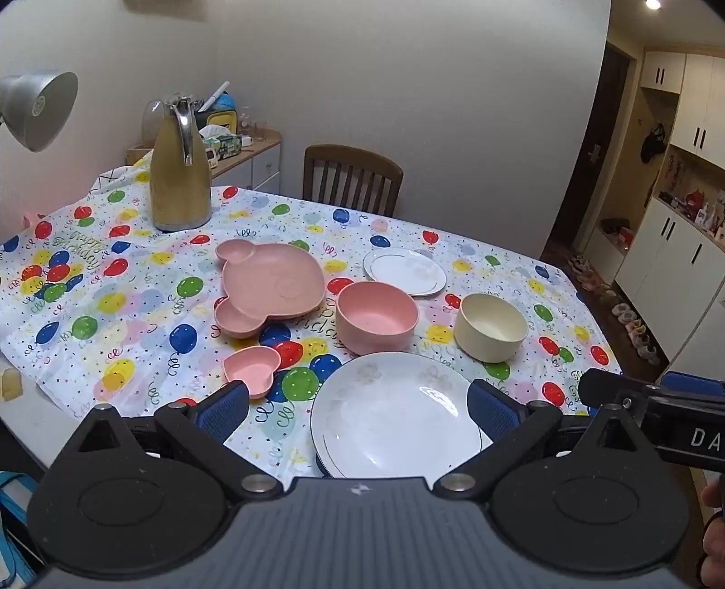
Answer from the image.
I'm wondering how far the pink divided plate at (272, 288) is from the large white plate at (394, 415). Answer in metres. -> About 0.282m
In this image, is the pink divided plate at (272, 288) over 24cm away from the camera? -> Yes
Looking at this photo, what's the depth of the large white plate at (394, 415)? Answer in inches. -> About 14.9in
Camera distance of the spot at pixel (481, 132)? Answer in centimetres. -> About 120.8cm
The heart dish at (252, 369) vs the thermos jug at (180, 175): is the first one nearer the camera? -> Yes
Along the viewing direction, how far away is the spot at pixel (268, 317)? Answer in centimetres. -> About 44.9cm
